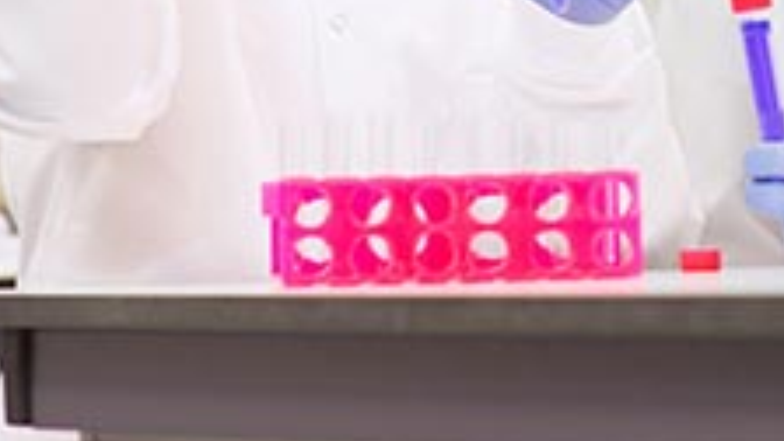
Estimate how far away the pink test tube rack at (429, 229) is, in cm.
206.8
